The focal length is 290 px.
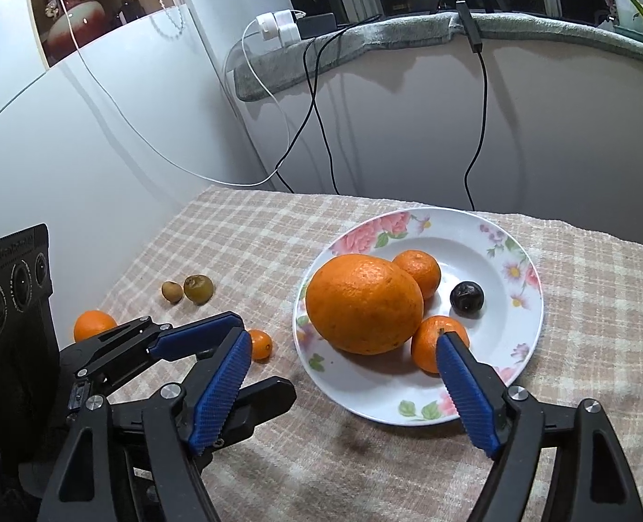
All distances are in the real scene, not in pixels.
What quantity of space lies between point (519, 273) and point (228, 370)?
0.192 m

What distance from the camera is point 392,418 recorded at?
13.8 centimetres

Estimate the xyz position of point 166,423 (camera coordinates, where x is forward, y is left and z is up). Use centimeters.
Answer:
(5.9, 4.2, -4.3)

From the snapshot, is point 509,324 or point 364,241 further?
point 364,241

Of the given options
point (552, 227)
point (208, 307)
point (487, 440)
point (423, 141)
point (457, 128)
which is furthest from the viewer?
point (423, 141)

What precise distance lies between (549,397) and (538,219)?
0.181m

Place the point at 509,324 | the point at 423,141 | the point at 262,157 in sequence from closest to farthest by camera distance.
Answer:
the point at 509,324
the point at 423,141
the point at 262,157

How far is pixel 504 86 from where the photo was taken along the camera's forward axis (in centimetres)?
25.8

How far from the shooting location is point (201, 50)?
17.26 inches

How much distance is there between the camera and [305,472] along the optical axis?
15.0 centimetres

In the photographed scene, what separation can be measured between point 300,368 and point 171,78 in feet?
1.803

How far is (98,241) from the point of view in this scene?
0.391 meters

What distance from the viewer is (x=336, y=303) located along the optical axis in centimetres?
15.3

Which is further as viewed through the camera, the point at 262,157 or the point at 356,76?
the point at 262,157

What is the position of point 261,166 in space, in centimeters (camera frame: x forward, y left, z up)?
(66.1, 14.7, 22.6)

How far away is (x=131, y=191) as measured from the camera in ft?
1.398

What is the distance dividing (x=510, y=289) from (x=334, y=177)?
451 mm

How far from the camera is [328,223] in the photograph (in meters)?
0.328

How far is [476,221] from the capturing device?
21.1cm

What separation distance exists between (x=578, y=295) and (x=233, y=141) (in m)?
0.650

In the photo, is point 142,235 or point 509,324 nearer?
point 509,324

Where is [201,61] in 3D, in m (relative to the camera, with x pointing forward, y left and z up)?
(0.449, 0.256, 0.406)

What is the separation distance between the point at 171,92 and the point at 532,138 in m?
0.611
